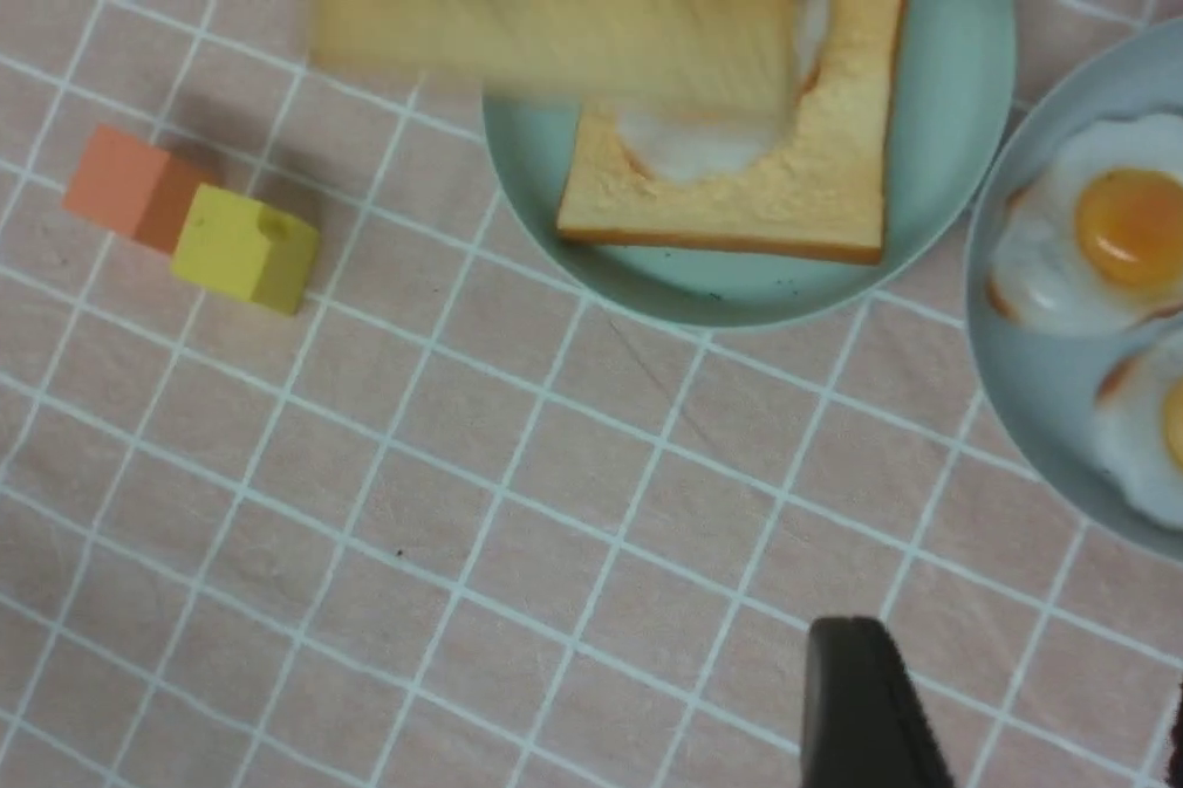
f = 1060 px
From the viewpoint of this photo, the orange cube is 40 cm away.
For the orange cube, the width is 4 cm.
